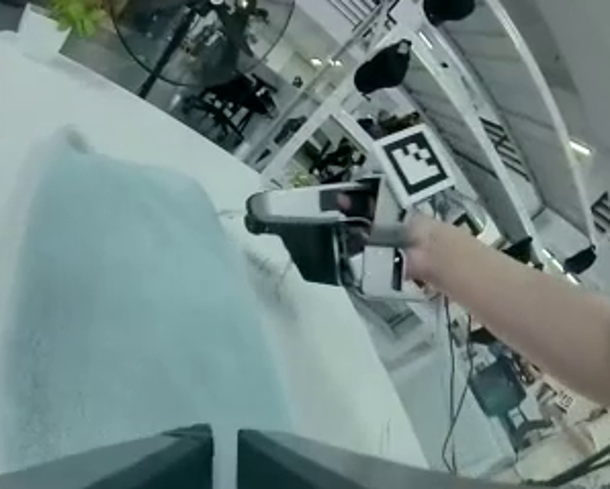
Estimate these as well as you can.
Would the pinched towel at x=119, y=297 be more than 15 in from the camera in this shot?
No
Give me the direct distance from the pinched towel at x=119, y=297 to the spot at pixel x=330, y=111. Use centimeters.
About 126.5 cm
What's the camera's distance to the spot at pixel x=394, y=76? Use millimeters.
About 1171 mm
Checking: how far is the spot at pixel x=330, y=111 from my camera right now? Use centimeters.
About 127.6 cm
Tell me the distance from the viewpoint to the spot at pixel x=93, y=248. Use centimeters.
About 18.9 cm
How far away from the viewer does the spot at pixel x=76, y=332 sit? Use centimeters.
About 13.7 cm
